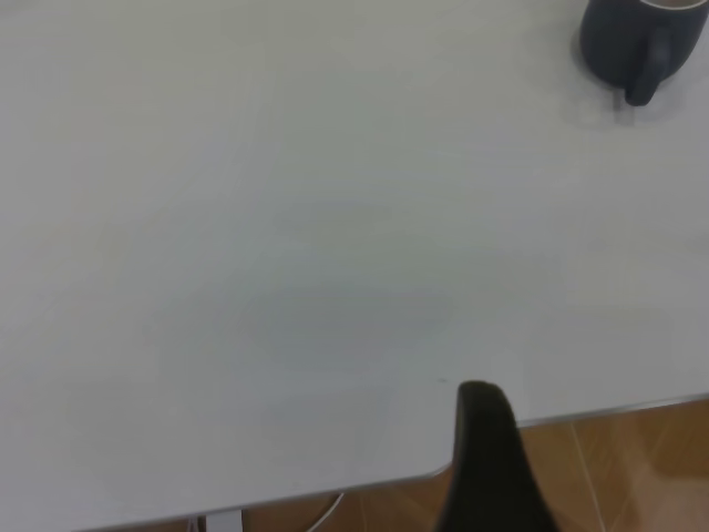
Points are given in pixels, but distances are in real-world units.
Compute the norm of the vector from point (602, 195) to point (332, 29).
around 27.3 cm
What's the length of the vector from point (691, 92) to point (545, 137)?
around 13.4 cm
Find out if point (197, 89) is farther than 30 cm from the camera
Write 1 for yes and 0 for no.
1
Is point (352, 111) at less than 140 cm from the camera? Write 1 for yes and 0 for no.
1
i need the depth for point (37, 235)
around 51.3 cm
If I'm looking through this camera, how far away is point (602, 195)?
around 52.5 cm
